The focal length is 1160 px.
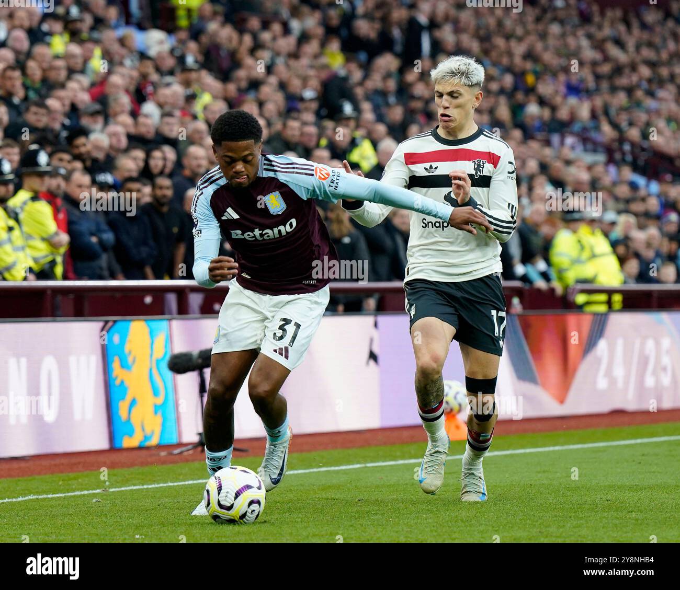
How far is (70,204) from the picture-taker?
463 inches

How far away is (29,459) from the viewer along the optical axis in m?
10.6

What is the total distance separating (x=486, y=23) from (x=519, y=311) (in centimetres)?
1201

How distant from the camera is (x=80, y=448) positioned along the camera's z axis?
1076 centimetres

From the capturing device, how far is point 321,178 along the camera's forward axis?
707 cm

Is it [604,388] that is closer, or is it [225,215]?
[225,215]

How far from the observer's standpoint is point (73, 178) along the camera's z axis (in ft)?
39.0

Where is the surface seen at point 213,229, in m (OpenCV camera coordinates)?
(-0.78, -0.40, 7.13)

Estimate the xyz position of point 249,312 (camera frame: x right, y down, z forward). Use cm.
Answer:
(-57, 11, 734)

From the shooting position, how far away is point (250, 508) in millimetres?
6613

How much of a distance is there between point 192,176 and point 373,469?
4774mm

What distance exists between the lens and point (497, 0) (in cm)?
2478

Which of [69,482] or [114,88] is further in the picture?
[114,88]

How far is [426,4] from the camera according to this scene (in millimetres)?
23516

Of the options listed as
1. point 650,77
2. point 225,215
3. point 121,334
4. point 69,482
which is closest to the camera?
point 225,215

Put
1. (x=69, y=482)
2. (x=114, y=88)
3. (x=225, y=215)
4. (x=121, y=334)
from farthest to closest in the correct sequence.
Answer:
(x=114, y=88), (x=121, y=334), (x=69, y=482), (x=225, y=215)

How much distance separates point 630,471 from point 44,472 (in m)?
5.02

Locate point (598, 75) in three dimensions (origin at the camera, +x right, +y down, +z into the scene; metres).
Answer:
(6.03, -5.12, 26.98)

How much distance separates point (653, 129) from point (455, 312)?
63.8ft

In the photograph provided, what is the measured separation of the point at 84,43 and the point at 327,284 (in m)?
8.42

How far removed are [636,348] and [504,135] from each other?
21.5ft

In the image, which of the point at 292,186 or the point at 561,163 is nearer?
the point at 292,186

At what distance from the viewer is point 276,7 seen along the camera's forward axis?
66.8 ft
